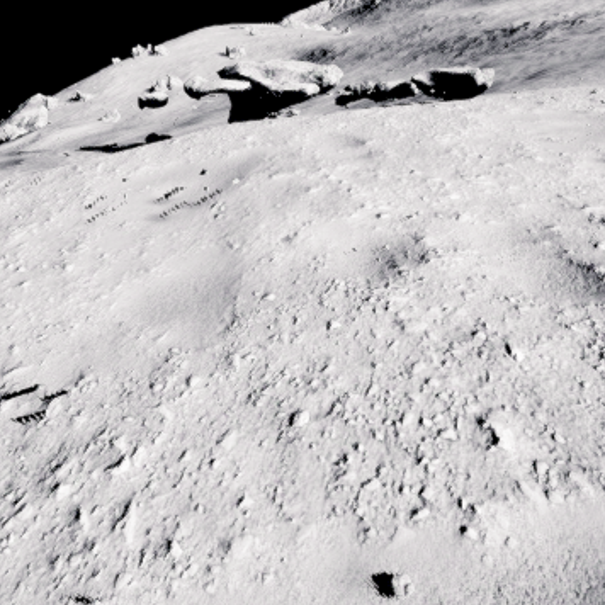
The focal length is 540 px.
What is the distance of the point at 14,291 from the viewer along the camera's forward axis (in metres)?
4.10

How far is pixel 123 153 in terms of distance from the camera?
229 inches

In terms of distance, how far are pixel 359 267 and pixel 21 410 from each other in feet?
7.17

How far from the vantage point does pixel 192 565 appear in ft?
7.32

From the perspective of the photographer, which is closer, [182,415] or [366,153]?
[182,415]

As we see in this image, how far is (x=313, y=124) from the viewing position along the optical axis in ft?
19.6

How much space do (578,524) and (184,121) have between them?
73.1m

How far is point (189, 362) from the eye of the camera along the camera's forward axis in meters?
3.12

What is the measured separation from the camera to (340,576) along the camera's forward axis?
81.6 inches

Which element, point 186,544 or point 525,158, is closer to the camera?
point 186,544

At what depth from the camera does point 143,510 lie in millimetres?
2466

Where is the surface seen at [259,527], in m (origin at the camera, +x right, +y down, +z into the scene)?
(-0.18, 0.89, 2.28)

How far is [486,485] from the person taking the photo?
2.20 metres

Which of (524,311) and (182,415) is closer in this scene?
(182,415)

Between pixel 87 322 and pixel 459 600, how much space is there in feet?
9.12

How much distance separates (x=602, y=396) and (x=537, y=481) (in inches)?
24.8

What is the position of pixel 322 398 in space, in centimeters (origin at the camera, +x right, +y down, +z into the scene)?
(9, 45, 270)

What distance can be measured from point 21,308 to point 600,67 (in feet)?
38.9

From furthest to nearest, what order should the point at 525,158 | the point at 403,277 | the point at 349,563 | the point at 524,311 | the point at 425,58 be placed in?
the point at 425,58 > the point at 525,158 > the point at 403,277 > the point at 524,311 > the point at 349,563

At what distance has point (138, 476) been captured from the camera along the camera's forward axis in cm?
261

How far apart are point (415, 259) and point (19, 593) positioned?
8.84ft

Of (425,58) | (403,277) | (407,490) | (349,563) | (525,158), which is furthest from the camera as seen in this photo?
(425,58)

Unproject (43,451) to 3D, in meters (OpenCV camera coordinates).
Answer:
(-1.36, 0.76, 2.87)
